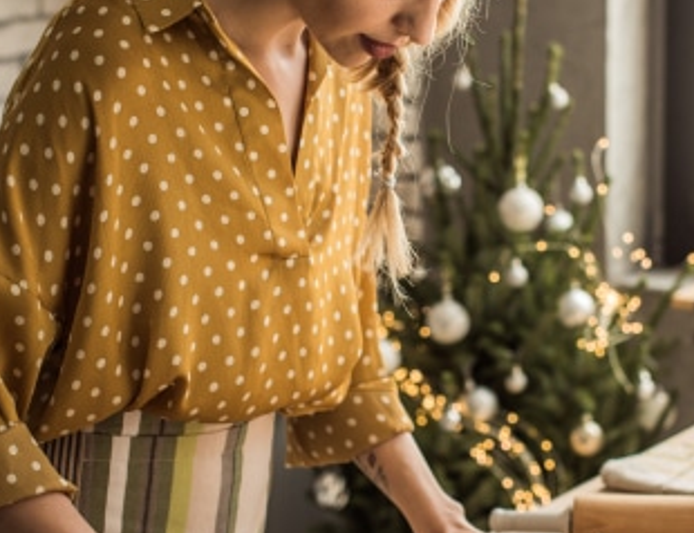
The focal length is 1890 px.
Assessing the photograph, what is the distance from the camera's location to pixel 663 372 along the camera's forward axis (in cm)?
400

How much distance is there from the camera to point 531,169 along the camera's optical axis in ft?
12.5

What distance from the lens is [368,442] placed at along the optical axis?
7.03 feet

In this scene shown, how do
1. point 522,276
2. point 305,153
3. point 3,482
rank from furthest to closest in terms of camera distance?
point 522,276 > point 305,153 > point 3,482

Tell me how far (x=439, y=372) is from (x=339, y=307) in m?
1.73

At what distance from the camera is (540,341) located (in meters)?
3.70

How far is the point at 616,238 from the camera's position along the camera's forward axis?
413 cm

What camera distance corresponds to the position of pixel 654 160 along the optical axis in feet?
13.8

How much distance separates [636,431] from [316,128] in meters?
1.88

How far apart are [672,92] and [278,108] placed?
2.42m

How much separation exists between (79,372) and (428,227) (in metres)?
2.52

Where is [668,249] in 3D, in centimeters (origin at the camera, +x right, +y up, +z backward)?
(72, 4, -425)

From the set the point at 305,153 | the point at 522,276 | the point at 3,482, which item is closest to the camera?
the point at 3,482

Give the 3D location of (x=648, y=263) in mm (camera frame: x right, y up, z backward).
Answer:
(626, 7, -3918)

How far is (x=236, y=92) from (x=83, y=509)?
0.46 metres

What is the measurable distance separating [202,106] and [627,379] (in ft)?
6.78

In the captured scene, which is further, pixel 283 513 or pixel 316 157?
pixel 283 513

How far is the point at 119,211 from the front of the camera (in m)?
1.77

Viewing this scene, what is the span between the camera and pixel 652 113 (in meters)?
4.19

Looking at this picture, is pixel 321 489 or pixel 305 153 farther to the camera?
pixel 321 489

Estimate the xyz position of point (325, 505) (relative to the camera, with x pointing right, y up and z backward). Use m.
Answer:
(-0.04, -0.50, -3.95)

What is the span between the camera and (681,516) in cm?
218
